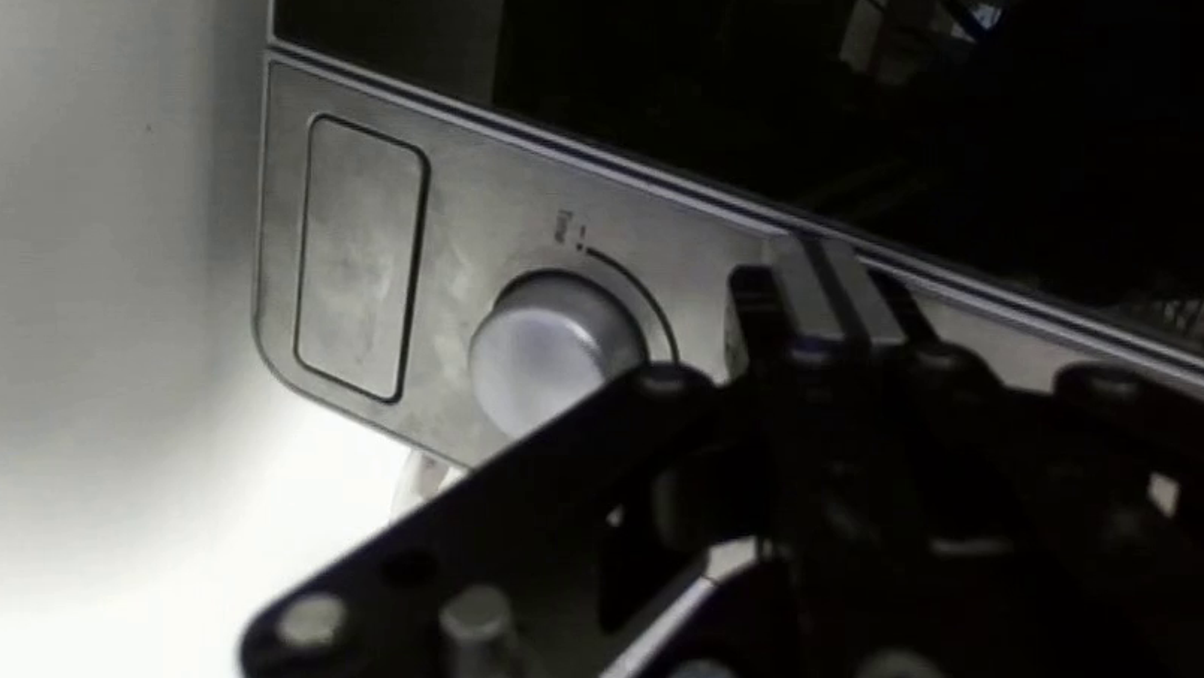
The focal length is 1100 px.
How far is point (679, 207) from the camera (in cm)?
19.4
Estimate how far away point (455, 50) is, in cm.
20.0
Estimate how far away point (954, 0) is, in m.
0.165
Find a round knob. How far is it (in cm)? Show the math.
Location: (560, 339)
Opposite edges: (472, 387), (615, 300)
Span in pixels = sqrt((615 - 472)^2 + (387 - 300)^2) = 167 px
Actual span ≈ 3.3 cm
Distance from the camera = focal length * actual span / span in pixels = 1100 * 3.3 / 167 = 21.7 cm
